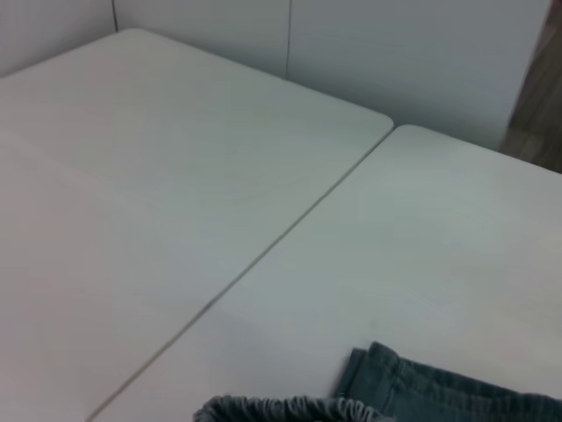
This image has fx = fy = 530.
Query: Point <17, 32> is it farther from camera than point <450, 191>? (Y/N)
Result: Y
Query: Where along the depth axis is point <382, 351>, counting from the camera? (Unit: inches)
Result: 19.5 inches
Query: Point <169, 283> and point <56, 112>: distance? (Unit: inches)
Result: 16.4 inches
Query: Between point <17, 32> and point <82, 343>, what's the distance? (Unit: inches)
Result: 25.8 inches
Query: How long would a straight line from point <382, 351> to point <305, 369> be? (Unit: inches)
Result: 2.9 inches
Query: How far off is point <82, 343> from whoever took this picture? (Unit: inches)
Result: 20.0 inches
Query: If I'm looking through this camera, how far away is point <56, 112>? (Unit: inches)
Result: 32.8 inches
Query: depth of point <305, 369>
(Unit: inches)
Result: 19.4 inches
